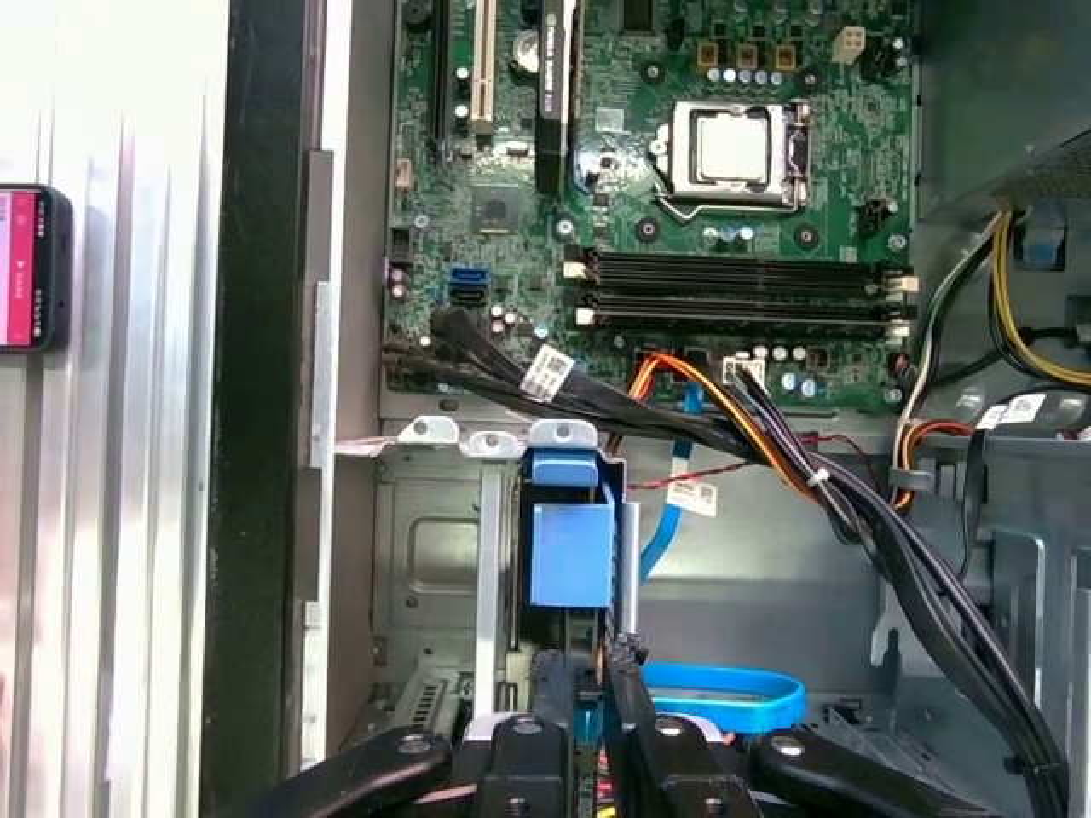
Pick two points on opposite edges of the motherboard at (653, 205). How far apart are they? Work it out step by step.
Physical size ≈ 24.4 cm
Edges: (391, 205), (911, 205)
Size in pixels = 911 − 391 = 520 px
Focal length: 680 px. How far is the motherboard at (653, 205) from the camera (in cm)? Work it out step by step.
Distance = focal length × physical size ÷ size in pixels = 680 × 24.4 ÷ 520 = 31.9 cm
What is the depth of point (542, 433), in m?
0.173
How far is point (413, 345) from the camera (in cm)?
30.4
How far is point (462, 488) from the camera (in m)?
0.325
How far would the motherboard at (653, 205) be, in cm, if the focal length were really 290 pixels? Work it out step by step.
Distance = focal length × physical size ÷ size in pixels = 290 × 24.4 ÷ 520 = 13.6 cm
